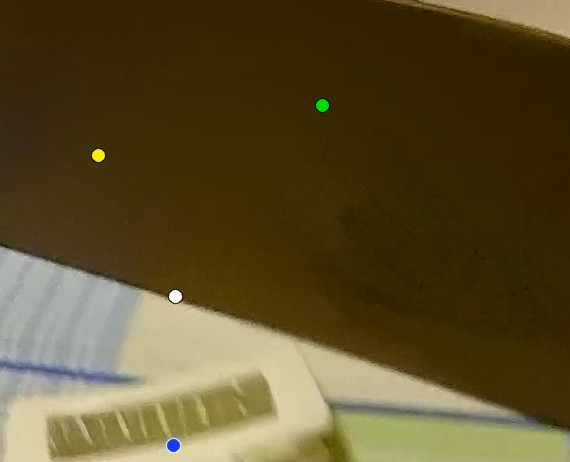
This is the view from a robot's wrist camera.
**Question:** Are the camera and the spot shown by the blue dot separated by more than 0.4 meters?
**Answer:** no

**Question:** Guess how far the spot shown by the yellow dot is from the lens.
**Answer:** Close to 0.186 meters.

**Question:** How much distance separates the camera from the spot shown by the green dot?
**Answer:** The depth is 0.146 meters.

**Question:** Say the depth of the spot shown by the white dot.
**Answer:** Depth: 0.222 meters.

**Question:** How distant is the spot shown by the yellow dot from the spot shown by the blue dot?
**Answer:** They're about 0.086 meters apart.

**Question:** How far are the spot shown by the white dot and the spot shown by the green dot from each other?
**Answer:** The distance is about 0.102 meters.

